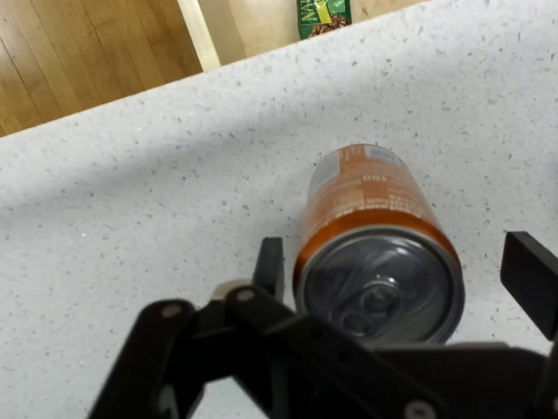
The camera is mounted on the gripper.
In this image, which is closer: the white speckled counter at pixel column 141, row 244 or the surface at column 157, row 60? the white speckled counter at pixel column 141, row 244
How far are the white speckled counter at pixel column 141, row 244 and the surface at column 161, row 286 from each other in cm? ~2.9 centimeters
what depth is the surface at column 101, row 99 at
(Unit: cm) ~111.5 centimeters
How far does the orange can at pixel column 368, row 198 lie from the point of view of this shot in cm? ~14.8 centimeters
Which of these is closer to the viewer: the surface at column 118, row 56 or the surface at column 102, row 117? the surface at column 102, row 117
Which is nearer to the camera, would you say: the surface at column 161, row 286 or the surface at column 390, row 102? the surface at column 390, row 102
